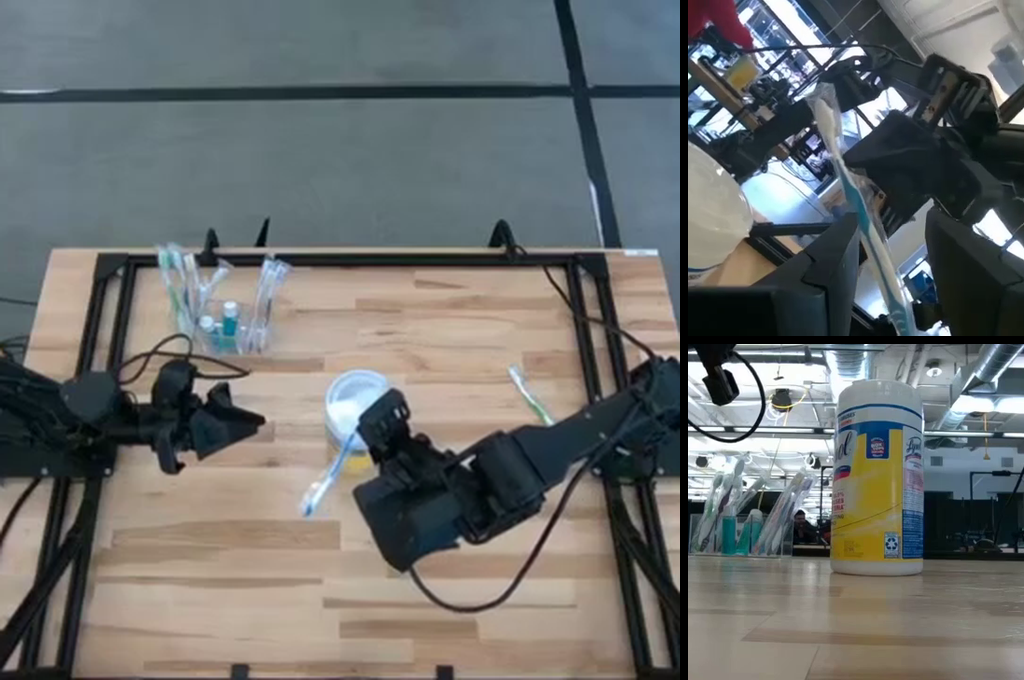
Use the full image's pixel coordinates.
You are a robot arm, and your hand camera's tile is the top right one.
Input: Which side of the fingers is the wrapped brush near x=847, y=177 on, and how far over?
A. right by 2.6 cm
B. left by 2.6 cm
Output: B
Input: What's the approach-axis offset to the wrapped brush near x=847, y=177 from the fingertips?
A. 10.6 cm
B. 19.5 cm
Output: A
